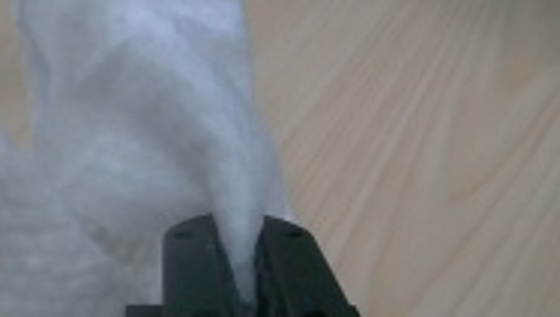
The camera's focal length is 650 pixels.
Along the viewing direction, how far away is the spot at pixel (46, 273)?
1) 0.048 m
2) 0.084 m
2
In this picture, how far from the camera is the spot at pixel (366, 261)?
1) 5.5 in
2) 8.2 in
1
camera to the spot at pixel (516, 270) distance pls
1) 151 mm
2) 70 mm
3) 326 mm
1
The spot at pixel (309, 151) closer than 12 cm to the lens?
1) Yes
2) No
2
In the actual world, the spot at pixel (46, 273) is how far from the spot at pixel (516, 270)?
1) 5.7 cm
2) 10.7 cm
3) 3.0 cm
2
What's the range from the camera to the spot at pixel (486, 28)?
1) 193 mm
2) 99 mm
1
